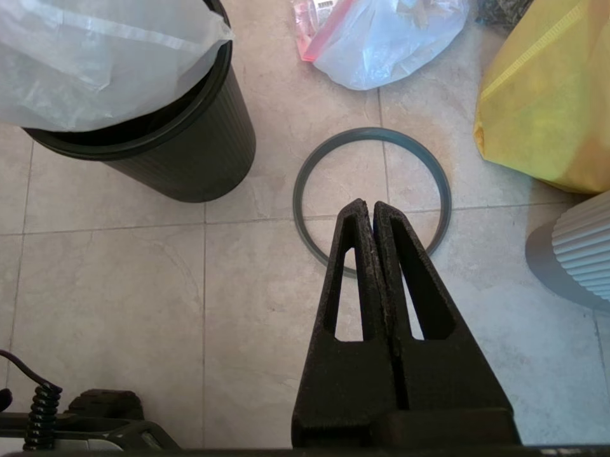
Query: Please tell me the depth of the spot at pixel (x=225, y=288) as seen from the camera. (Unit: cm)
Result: Estimated at 66.3 centimeters.
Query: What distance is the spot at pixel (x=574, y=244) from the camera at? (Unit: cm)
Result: Estimated at 49.4 centimeters.
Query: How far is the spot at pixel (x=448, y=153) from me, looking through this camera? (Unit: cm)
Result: The camera is 67.0 centimeters from the spot at pixel (x=448, y=153).
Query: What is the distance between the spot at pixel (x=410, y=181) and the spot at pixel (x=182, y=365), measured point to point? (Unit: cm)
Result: Approximately 46.4 centimeters.
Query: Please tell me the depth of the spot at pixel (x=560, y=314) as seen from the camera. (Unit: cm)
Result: That's 60.4 centimeters.
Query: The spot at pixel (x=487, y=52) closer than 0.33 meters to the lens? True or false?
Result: false
